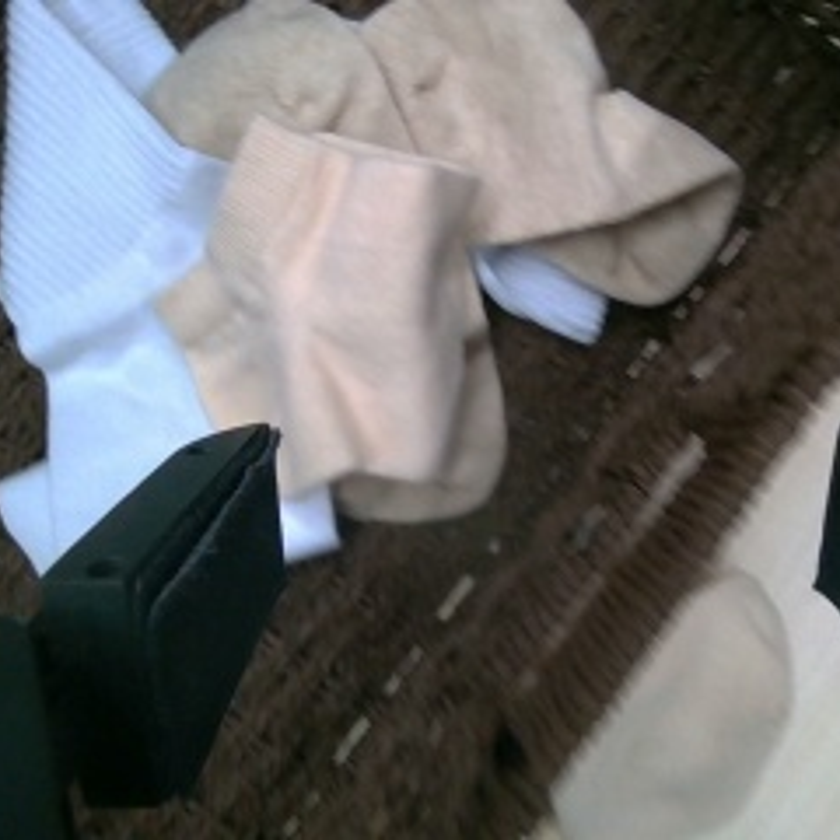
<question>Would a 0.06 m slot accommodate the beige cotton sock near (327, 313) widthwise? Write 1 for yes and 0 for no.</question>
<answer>0</answer>
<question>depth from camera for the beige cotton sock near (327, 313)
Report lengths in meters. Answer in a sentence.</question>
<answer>Looking through the camera, the beige cotton sock near (327, 313) is about 0.187 m away.</answer>
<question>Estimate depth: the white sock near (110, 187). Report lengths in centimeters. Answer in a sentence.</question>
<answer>The white sock near (110, 187) has a depth from the camera of 21.1 cm.</answer>
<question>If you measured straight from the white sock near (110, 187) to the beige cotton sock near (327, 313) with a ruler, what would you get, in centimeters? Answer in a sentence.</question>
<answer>Between the white sock near (110, 187) and the beige cotton sock near (327, 313), the distance is 8.0 cm.</answer>
